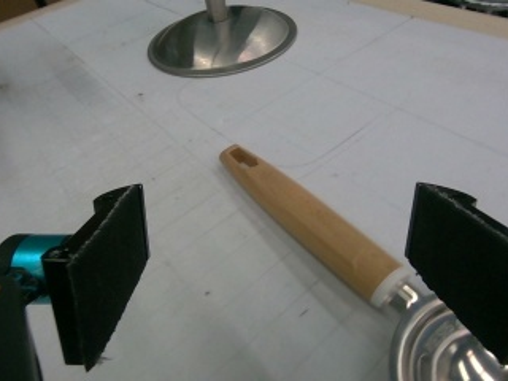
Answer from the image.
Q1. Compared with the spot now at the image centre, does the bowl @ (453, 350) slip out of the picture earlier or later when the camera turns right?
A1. later

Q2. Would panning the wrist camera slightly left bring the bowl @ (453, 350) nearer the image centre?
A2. no

